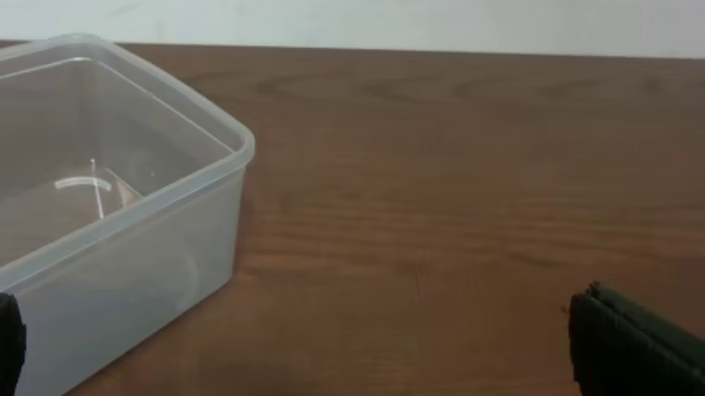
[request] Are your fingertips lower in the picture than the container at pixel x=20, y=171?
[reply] yes
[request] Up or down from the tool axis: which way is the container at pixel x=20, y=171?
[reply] down
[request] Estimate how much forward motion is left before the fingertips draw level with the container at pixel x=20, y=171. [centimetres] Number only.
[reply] 23.9
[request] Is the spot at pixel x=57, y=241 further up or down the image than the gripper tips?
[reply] up
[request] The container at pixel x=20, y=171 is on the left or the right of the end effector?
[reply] left
